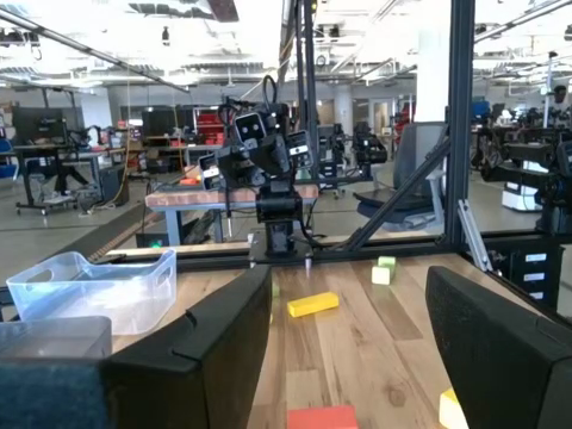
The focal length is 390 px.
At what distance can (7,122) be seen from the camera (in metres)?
5.188

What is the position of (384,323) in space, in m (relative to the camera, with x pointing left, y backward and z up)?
(-0.135, -0.516, -0.149)

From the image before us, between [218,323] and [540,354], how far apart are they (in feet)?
0.181

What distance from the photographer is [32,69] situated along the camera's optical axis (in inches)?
194.70

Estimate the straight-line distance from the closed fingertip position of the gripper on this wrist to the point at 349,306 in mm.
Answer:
489

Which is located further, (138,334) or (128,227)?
(128,227)

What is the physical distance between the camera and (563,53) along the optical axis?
4.228m

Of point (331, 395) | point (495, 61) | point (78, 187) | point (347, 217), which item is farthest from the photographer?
point (78, 187)

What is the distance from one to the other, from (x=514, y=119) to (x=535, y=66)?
792mm

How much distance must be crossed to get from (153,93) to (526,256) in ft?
16.553

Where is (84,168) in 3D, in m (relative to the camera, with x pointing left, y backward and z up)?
(2.716, -5.478, 0.620)

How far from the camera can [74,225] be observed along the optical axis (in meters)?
4.800

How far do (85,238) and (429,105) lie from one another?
3827mm

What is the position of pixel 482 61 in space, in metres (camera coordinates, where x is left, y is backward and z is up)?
(-2.365, -4.445, 1.848)

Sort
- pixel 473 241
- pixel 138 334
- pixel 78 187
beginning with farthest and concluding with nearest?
pixel 78 187
pixel 473 241
pixel 138 334

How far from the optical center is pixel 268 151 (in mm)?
568

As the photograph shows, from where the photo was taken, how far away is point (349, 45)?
451.6 cm

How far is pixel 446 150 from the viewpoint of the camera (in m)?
0.739

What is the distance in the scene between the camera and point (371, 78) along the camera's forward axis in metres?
4.540

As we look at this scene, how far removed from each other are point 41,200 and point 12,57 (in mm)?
1751

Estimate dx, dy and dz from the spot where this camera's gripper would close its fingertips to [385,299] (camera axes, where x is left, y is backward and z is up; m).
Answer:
(-0.136, -0.480, -0.113)

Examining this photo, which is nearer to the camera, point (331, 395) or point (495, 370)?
point (495, 370)

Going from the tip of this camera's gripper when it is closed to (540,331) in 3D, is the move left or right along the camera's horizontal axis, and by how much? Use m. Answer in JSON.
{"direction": "right", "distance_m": 0.026}

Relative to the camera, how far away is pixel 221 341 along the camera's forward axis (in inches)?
2.59

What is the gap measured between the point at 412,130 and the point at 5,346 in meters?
2.949

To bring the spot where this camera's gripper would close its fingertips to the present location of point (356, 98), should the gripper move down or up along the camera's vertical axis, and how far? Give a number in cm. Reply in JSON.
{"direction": "up", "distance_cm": 143.1}

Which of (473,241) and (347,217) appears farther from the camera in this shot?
(347,217)
